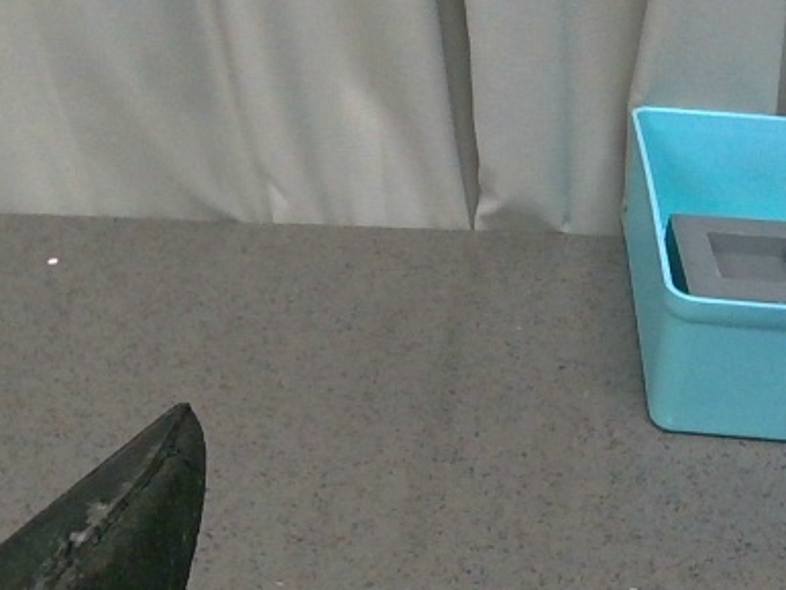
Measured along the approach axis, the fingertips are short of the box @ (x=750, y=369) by 27.0 centimetres.
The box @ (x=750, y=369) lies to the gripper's right.
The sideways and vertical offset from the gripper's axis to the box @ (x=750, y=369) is 14.7 centimetres right and 19.3 centimetres down.
